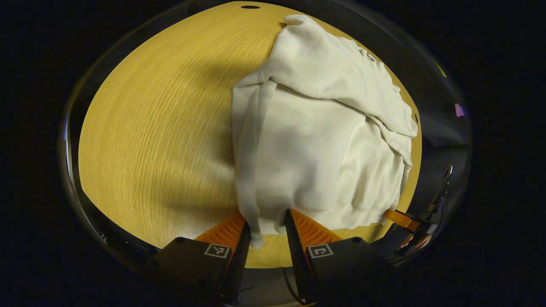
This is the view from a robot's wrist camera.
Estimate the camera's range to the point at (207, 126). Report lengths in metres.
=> 0.132 metres
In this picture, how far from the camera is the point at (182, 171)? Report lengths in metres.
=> 0.131 metres
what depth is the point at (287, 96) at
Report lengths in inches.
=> 5.4 inches
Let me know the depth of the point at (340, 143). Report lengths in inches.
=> 5.9 inches
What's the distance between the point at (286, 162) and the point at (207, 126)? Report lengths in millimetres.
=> 95 millimetres
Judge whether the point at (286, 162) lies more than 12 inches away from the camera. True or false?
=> false
